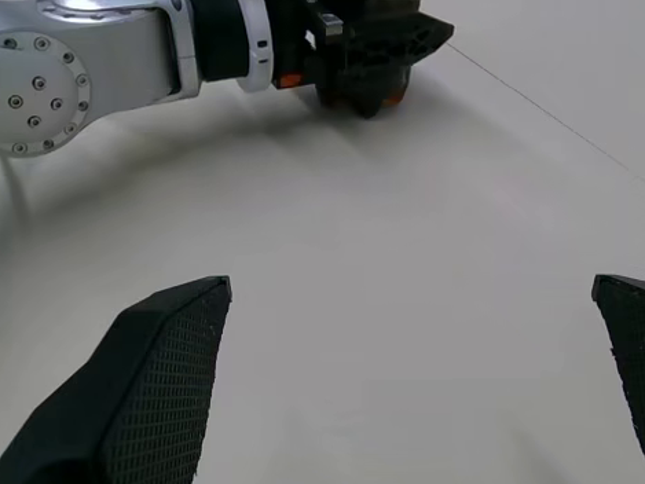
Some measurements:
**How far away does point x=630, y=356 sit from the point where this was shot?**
Approx. 0.087 meters

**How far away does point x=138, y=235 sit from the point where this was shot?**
Approx. 0.277 meters

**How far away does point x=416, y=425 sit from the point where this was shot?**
Approx. 0.202 meters

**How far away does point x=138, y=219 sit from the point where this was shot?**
Approx. 0.284 meters

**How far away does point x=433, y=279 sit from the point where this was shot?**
Approx. 0.252 meters

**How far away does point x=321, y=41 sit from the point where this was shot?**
Approx. 0.286 meters

